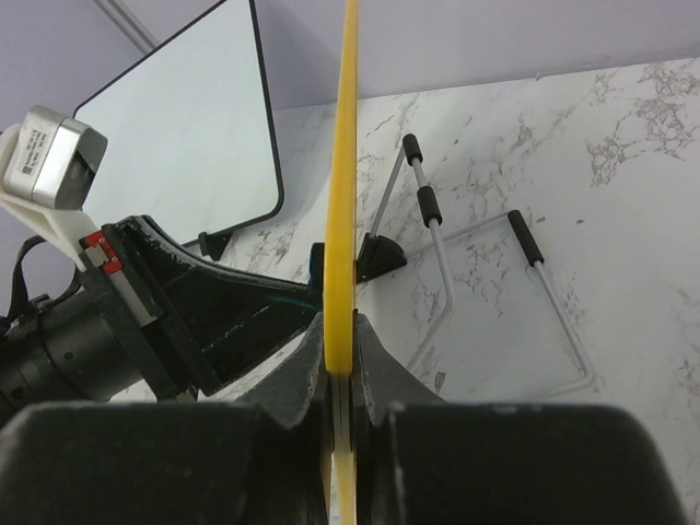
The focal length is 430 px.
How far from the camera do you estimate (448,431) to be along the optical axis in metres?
0.033

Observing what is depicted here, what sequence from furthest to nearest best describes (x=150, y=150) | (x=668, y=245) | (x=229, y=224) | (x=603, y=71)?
(x=150, y=150), (x=229, y=224), (x=603, y=71), (x=668, y=245)

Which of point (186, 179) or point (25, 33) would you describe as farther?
point (25, 33)

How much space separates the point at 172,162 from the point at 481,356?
1.616 feet

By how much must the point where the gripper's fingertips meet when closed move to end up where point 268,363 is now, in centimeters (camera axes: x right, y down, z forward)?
(-7.1, 7.1, 24.5)

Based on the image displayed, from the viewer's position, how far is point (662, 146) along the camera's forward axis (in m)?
0.303

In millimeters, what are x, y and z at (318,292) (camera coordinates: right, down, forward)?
(-17, 17, 249)

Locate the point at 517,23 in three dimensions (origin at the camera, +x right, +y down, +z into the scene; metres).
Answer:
(0.160, -0.227, 0.400)

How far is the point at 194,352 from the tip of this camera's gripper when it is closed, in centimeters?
10.2

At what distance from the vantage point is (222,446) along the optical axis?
3.2 cm

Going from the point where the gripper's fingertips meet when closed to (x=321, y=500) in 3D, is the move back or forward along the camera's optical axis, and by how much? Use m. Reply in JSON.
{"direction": "back", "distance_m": 0.082}

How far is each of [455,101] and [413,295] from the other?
256mm

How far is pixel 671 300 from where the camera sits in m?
0.241

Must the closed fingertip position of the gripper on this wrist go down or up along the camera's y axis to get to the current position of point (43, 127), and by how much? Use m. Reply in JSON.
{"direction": "up", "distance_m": 0.082}

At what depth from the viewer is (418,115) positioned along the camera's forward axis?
504mm

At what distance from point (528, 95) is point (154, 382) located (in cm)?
40.7

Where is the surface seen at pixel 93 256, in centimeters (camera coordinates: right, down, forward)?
(-11.5, -0.3, 19.2)

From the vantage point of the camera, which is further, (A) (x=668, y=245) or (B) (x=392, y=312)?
(B) (x=392, y=312)

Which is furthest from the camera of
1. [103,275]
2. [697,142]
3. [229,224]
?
[229,224]

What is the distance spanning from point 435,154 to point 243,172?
23.2 cm

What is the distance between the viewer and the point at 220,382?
0.223 metres

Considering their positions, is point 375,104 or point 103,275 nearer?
point 103,275

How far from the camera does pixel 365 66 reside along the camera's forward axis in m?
0.554

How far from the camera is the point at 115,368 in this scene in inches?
8.26

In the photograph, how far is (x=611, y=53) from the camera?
378 millimetres

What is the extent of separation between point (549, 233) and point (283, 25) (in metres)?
0.460

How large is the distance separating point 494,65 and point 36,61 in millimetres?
720
